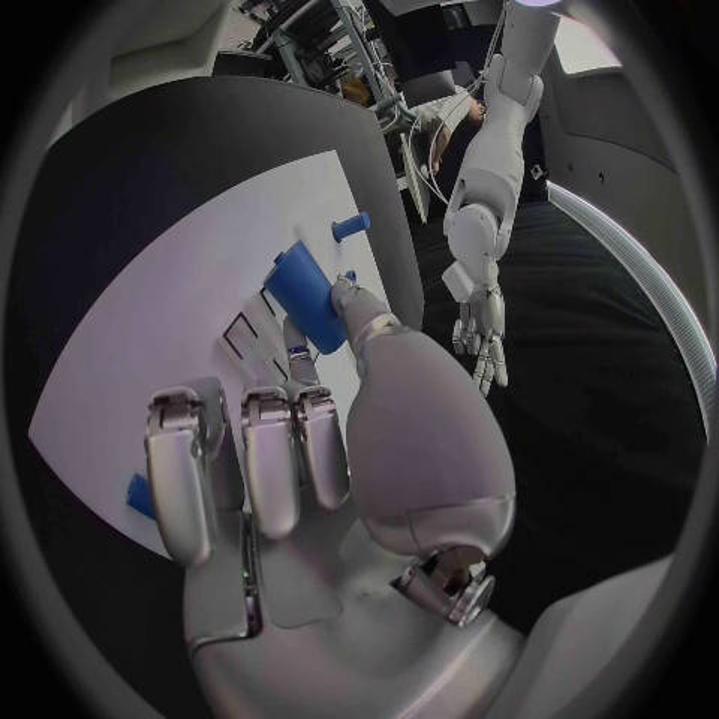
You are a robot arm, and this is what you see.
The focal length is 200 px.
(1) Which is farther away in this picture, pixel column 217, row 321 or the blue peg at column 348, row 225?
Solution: the blue peg at column 348, row 225
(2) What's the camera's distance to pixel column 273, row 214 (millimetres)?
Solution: 154 mm
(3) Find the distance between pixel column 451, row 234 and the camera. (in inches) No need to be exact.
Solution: 10 in
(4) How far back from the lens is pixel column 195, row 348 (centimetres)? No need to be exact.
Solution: 10 cm
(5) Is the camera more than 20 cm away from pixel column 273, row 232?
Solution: no
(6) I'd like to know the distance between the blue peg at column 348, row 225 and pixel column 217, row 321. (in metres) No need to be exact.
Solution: 0.16 m
